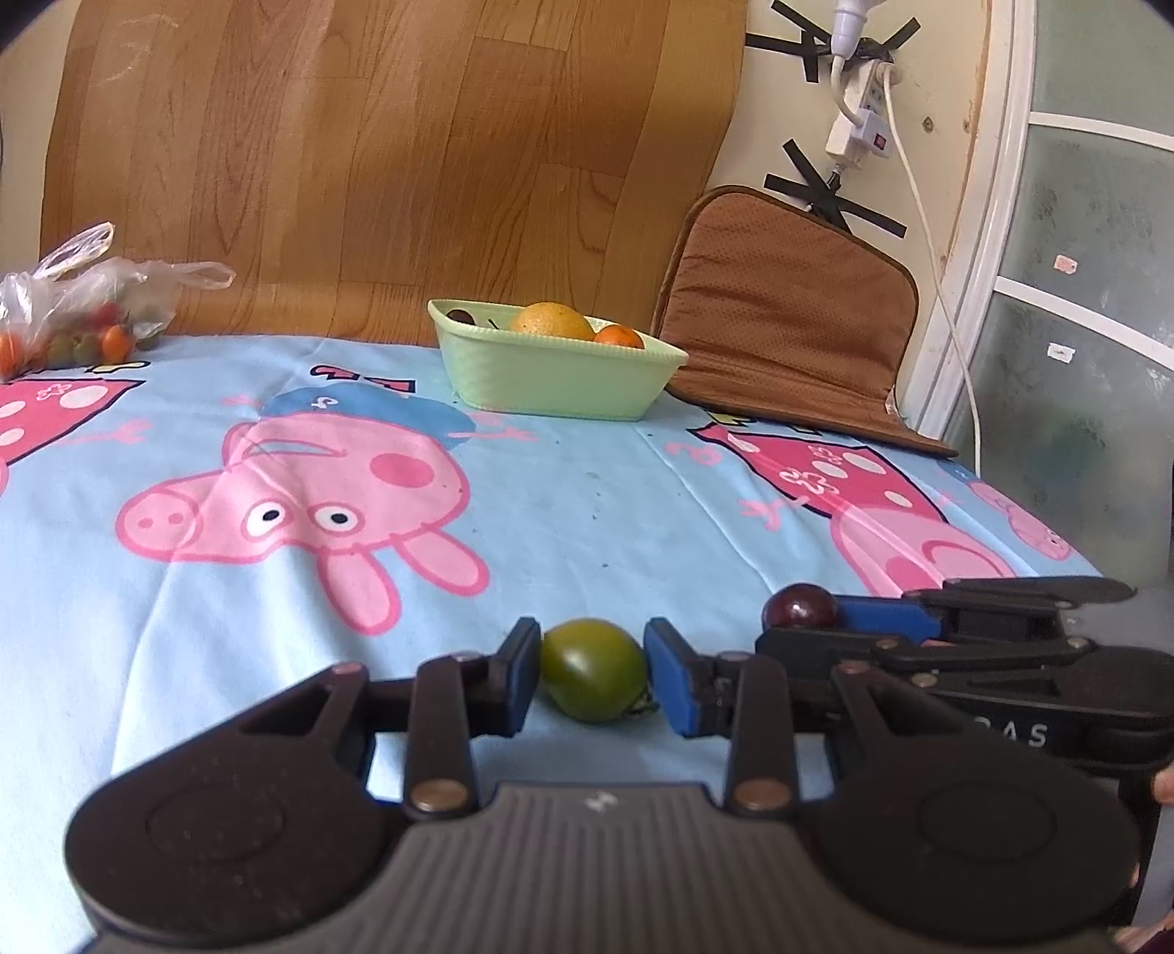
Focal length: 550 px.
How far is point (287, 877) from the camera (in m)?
0.04
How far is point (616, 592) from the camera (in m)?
0.20
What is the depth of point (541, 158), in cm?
44.8
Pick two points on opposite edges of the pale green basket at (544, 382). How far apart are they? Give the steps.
True span ≈ 15.5 cm
Edge pixels: (441, 350), (668, 379)
Apparent span = √((668 − 441)² + (379 − 350)²) = 229 px
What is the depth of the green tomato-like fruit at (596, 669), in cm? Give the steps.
True span ≈ 2.9 cm
Edge pixels: (596, 618), (596, 724)
Apparent span = 724 − 618 = 106 px
Distance from the camera = focal length × true span / apparent span = 550 × 2.9 / 106 = 15.0 cm
